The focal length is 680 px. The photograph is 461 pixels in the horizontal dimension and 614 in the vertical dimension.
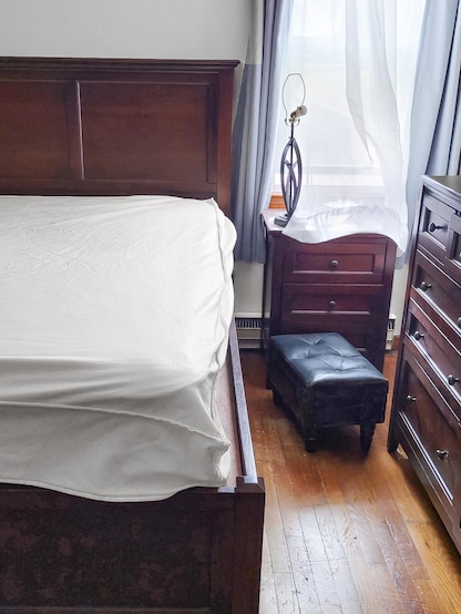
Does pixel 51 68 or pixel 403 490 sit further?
pixel 51 68

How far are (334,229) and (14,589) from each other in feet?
6.87

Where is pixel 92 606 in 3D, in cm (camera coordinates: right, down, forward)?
(-32, 70, 156)

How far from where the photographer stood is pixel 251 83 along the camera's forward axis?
308 centimetres

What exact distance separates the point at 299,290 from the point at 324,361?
1.68 ft

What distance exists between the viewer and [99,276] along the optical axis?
2.03 m

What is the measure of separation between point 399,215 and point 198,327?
176 cm

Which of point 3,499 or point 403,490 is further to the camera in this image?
point 403,490

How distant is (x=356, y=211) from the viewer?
317cm

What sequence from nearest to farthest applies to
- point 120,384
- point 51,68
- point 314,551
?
point 120,384 → point 314,551 → point 51,68

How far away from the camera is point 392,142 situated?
124 inches

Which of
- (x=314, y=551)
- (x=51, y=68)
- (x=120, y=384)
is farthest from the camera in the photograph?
(x=51, y=68)

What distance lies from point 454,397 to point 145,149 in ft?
5.82

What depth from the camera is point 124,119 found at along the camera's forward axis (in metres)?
3.05

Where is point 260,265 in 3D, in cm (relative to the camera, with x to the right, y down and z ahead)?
(15, -21, 347)

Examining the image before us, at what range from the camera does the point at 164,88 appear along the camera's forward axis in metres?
3.03

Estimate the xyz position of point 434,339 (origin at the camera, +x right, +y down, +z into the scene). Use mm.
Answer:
(665, 107, 2263)

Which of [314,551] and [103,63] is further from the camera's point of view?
[103,63]

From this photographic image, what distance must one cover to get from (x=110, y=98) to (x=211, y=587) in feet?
7.26

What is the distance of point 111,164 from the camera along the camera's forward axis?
3101 millimetres

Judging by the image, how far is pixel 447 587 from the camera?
203cm

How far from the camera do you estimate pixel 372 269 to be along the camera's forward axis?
3166mm

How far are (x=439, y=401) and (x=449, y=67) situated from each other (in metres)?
1.66
